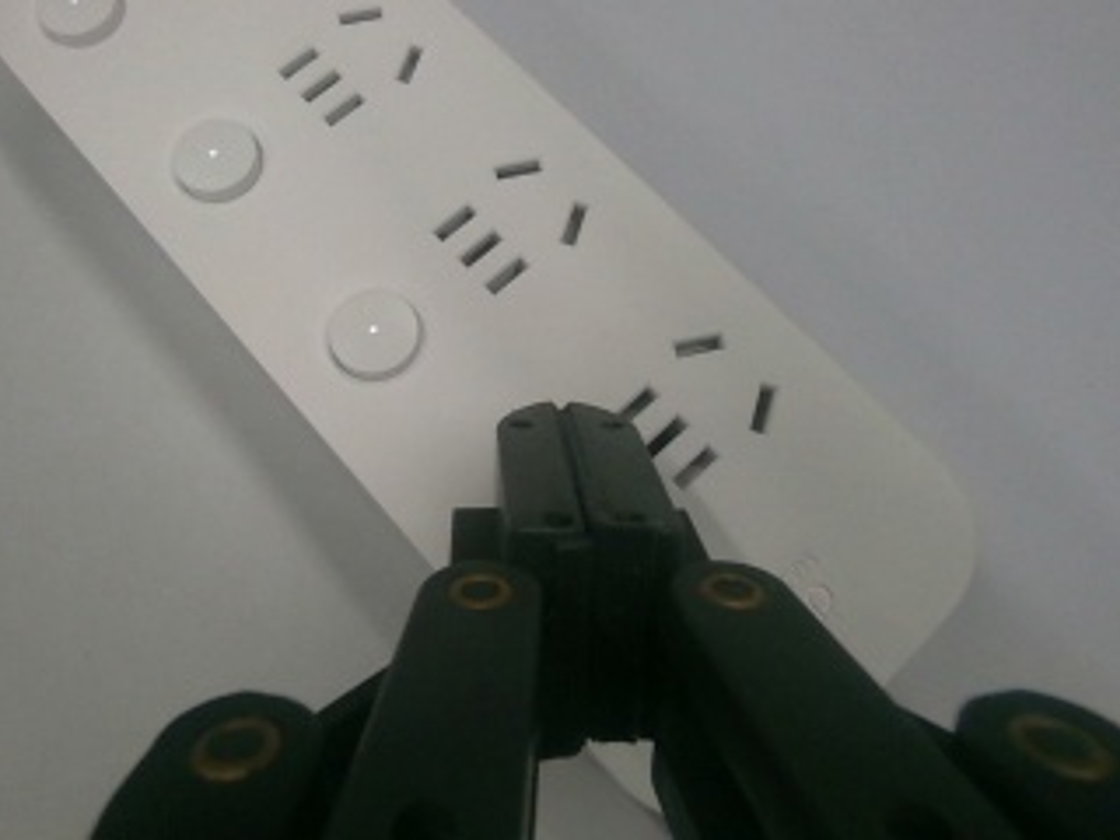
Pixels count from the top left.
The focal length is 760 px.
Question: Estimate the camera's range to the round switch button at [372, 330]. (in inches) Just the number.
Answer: 4.7

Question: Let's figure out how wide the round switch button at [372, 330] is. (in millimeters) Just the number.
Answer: 14

